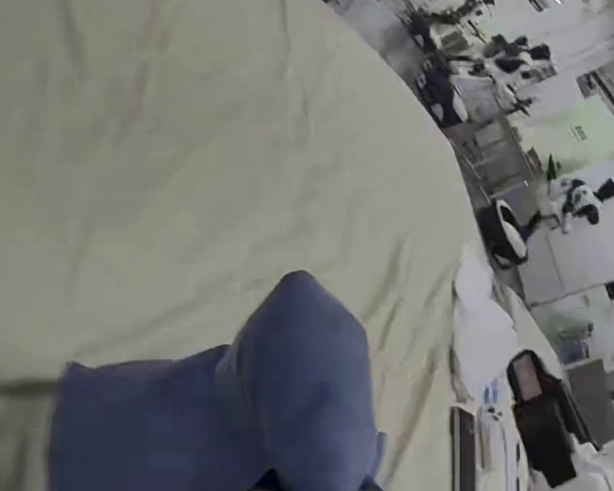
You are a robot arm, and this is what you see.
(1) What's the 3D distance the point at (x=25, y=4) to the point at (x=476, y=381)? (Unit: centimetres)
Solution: 80.5
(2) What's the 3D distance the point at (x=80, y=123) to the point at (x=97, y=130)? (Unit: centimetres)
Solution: 1.6
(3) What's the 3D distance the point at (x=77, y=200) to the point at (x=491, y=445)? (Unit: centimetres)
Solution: 72.2
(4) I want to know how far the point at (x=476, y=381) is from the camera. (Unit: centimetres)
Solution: 65.1
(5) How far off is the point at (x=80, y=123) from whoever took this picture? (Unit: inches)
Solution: 11.1
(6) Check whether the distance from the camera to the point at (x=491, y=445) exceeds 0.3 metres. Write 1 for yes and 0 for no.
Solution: 1
